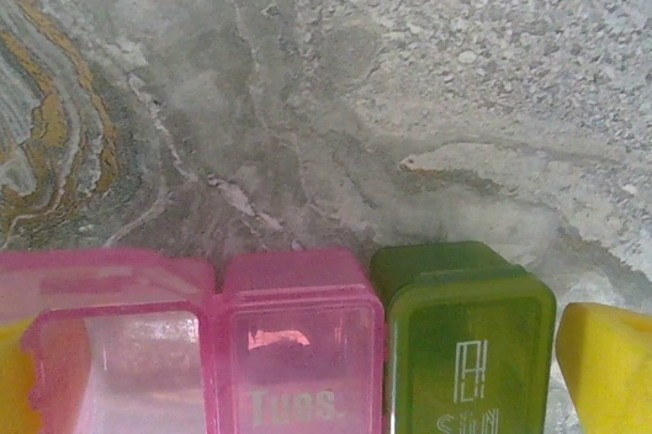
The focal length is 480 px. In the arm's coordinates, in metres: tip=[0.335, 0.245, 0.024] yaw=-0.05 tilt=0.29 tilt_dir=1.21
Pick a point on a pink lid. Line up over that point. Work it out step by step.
Pink lid: at (298, 381)
Going straight down, the gripper lands at: (321, 330)
Offset right in the image ≈ -0.005 m
Offset up in the image ≈ -0.002 m
Image right, in the arm's axes = (cos(yaw), sin(yaw)) = (cos(-0.05), sin(-0.05)) = (0.999, -0.050)
Image up, in the arm's axes = (-sin(yaw), cos(yaw)) = (0.050, 0.999)
Move = offset right × image right + offset up × image up = -0.005 × (0.999, -0.050) + (-0.002) × (0.050, 0.999) = (-0.005, -0.002) m
New position = tip + move = (0.335, 0.245) + (-0.005, -0.002) = (0.330, 0.243) m
Distance to move = √((-0.005)² + (-0.002)²) = 0.005 m
Lined up already (within 0.02 m)? 0.005 < 0.02, so yes
